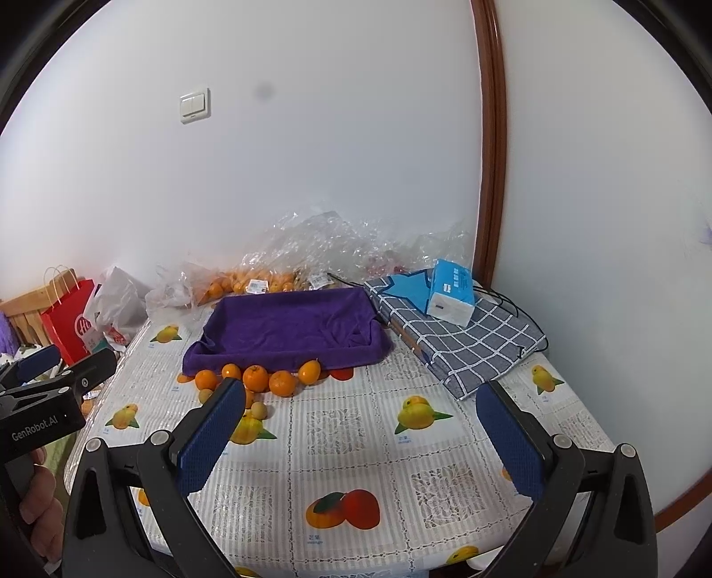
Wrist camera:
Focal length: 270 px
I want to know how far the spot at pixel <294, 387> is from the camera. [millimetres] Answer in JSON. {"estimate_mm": 393}
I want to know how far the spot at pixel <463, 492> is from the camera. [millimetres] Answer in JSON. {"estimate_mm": 252}
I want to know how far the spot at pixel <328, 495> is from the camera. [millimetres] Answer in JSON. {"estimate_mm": 261}
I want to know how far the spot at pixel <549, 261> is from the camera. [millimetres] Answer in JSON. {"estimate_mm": 538}
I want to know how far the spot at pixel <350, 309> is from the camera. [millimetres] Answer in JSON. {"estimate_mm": 574}
